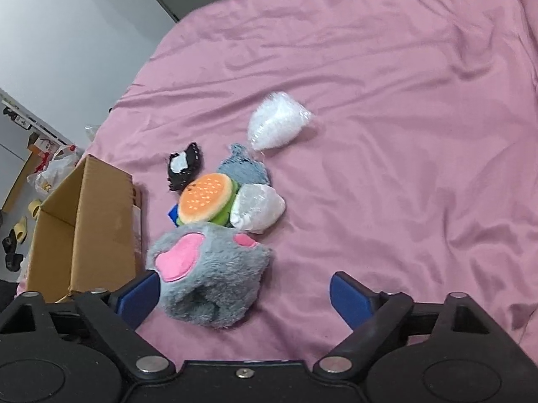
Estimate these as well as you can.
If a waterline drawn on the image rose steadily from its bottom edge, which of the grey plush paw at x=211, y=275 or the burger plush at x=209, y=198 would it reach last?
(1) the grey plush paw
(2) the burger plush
2

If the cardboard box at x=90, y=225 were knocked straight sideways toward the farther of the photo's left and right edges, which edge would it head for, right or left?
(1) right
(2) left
1

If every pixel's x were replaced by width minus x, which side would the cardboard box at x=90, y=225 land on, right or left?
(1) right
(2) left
1

